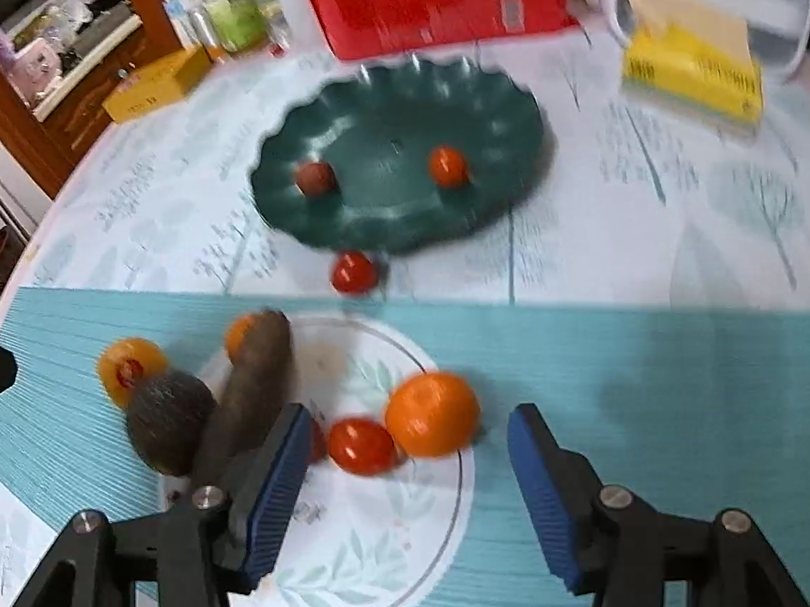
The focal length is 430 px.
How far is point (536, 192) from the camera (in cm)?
29.8
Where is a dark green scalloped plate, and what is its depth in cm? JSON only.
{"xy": [478, 109], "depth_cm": 34.8}
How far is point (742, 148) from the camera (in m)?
0.282
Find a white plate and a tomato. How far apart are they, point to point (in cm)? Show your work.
White plate: pixel (379, 554), depth ≈ 19.6 cm
Tomato: pixel (362, 445), depth ≈ 20.5 cm
Difference across the image ≈ 6.0 cm
Depth difference = 20.5 - 19.6 = 0.9 cm
Total distance = √(difference across the image² + depth difference²) = √(6.0² + 0.9²) = 6.1 cm
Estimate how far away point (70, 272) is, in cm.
38.6
